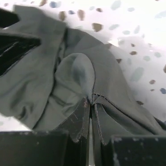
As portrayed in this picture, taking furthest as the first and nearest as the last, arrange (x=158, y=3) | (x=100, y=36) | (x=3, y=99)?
(x=3, y=99) > (x=100, y=36) > (x=158, y=3)

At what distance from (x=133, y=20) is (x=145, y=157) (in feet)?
0.888

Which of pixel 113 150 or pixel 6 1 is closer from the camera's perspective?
pixel 113 150

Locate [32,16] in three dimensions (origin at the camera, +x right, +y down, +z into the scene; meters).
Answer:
(-0.099, -0.132, 0.351)

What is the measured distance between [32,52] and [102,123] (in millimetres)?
295

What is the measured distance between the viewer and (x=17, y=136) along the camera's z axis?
0.034 metres

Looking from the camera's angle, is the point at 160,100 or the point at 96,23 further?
the point at 96,23

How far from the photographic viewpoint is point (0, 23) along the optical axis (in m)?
0.279

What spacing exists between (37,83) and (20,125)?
0.124 metres

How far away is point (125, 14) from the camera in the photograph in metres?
0.274

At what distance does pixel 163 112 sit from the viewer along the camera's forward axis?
25.7cm

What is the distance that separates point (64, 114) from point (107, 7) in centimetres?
20.5

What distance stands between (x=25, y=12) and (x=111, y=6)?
0.183 m

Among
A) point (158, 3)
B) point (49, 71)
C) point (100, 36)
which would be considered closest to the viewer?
point (158, 3)

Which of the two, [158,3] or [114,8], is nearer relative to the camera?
[158,3]

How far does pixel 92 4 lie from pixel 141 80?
15.3 cm

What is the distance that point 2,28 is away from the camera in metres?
0.285

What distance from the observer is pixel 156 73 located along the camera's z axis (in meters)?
0.258

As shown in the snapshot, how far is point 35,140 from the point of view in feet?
0.110

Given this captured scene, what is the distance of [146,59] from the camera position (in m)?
0.263

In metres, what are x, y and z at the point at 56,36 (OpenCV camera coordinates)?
(-0.049, -0.085, 0.323)

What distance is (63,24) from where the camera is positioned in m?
0.318

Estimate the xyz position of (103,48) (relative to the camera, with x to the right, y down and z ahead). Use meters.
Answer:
(0.033, -0.055, 0.278)
